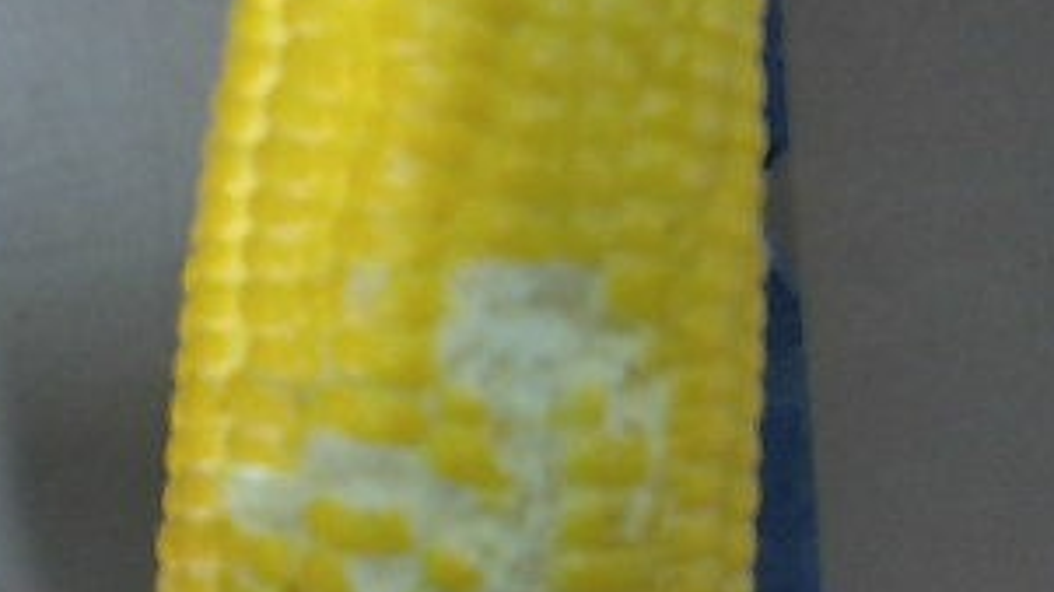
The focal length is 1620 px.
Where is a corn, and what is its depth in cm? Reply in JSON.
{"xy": [463, 495], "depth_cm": 11.7}
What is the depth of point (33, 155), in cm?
17.1
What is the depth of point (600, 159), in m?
0.114
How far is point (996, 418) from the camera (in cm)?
17.9
